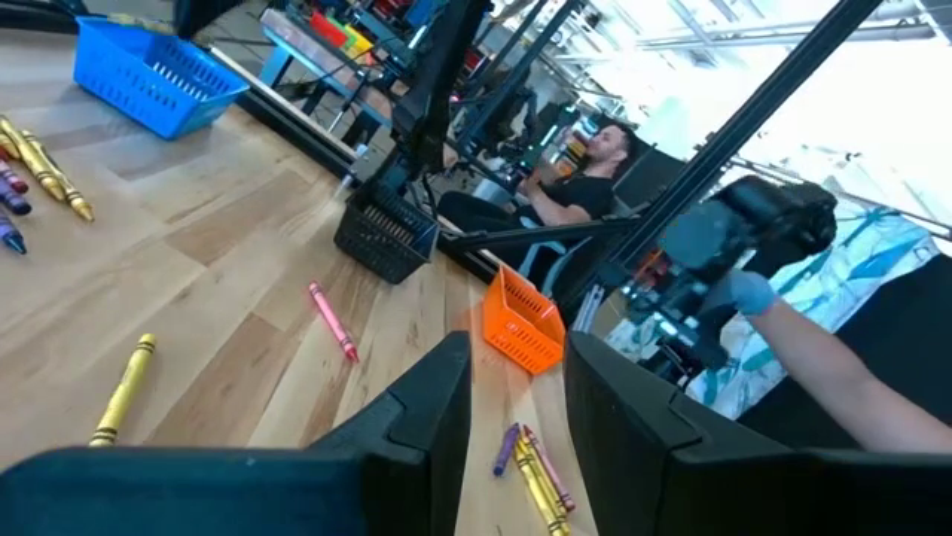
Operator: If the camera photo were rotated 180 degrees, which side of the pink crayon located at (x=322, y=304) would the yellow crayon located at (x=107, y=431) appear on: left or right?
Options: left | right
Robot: right
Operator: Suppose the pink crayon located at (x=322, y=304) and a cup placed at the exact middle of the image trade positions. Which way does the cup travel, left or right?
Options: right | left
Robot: left
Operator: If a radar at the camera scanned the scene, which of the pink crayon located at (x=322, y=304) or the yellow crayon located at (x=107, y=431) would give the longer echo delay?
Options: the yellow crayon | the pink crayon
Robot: the pink crayon
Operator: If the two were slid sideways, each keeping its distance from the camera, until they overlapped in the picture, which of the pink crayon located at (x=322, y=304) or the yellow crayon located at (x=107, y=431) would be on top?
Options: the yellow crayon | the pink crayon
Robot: the yellow crayon
